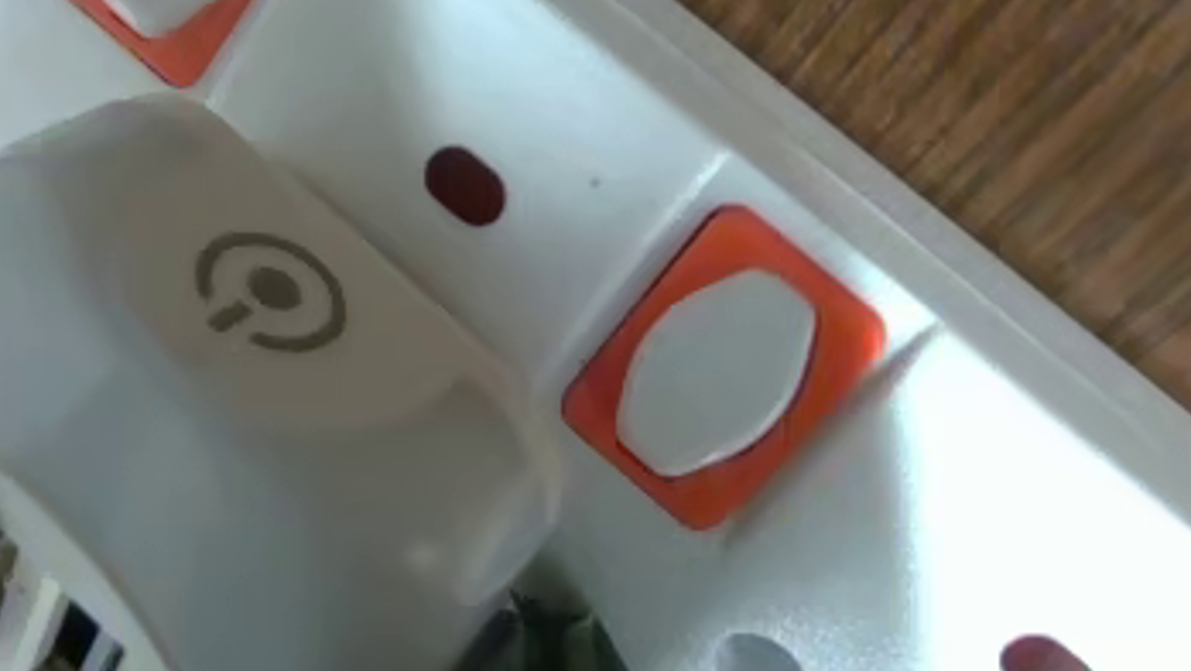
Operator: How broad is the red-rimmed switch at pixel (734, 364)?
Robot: That'd be about 2.2 cm.
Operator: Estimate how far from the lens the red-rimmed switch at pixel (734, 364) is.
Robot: Its depth is about 8.1 cm.
